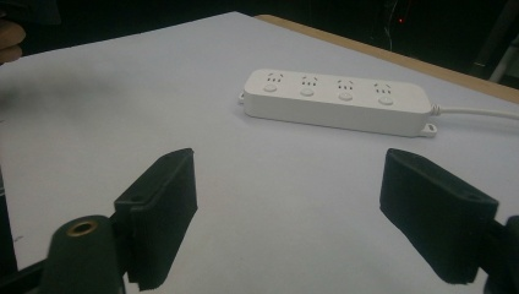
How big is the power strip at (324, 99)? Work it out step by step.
Physical size ~ 19.6 cm
Endpoints: (243, 90), (430, 112)
Size in pixels = sqrt((430 - 243)**2 + (112 - 90)**2) = 188 px
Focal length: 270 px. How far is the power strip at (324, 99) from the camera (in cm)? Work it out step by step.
Distance from the camera = focal length * physical size / size in pixels = 270 * 19.6 / 188 = 28.1 cm
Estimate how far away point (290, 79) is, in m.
0.32
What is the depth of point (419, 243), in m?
0.08
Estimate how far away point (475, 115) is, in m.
0.32
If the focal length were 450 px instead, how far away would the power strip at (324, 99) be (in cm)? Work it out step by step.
Distance from the camera = focal length * physical size / size in pixels = 450 * 19.6 / 188 = 46.9 cm
